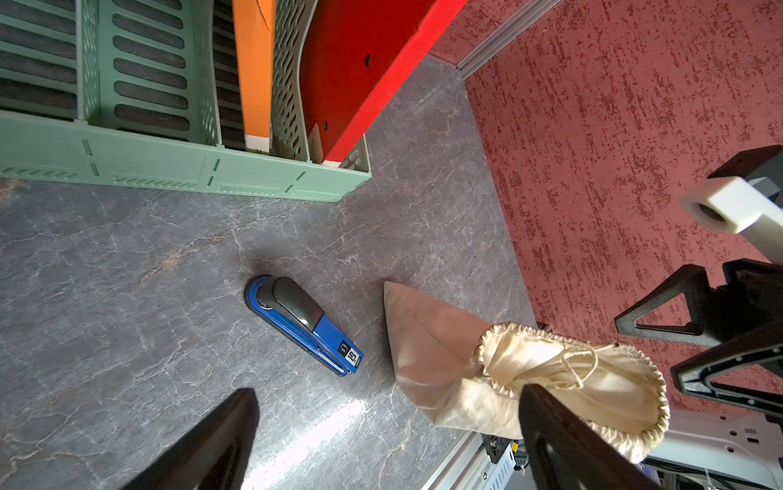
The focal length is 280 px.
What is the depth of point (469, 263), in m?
0.590
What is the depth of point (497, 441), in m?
0.498
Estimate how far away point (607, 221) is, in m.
0.644
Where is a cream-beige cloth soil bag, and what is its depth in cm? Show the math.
Position in the image: (618, 385)
Edge pixels: (504, 437), (533, 329)
Apparent size = √((533 - 504)² + (437 - 329)²) = 112 px
True size ≈ 8.8 cm
Depth = focal length · true size / apparent size = 280 · 8.8 / 112 = 22.0 cm
